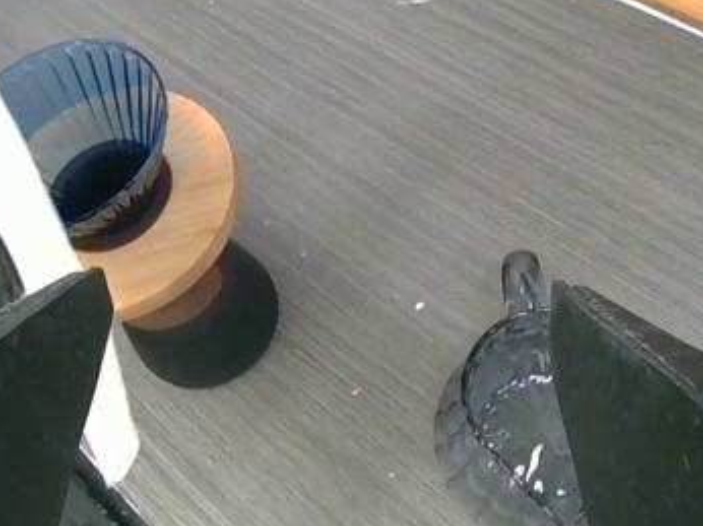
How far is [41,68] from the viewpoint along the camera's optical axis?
0.337 meters

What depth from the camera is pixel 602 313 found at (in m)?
0.125

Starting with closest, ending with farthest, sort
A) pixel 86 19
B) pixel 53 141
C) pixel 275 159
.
pixel 53 141 → pixel 275 159 → pixel 86 19

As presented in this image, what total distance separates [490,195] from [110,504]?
28.4 centimetres

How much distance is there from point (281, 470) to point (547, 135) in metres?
0.260

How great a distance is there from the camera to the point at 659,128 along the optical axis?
49.1 cm

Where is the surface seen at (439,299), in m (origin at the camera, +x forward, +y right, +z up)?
(0.466, 0.051, -0.021)

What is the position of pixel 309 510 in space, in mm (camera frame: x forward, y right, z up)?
(427, -22, -129)

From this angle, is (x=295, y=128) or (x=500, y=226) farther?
(x=295, y=128)

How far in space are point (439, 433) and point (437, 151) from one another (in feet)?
0.622

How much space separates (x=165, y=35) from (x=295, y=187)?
0.182m

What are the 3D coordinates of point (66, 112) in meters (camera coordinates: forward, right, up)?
(0.355, -0.130, 0.069)

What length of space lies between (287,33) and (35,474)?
1.637 feet

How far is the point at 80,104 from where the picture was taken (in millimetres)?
354

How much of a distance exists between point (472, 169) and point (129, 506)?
11.14 inches

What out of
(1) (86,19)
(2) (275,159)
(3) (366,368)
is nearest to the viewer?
(3) (366,368)

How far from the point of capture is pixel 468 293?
46.5 cm

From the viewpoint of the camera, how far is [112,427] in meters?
0.226

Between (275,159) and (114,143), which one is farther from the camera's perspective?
(275,159)

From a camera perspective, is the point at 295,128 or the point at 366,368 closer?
the point at 366,368

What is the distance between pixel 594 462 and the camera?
0.126 meters

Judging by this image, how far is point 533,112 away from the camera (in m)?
0.512

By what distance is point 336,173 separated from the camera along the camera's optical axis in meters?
0.516
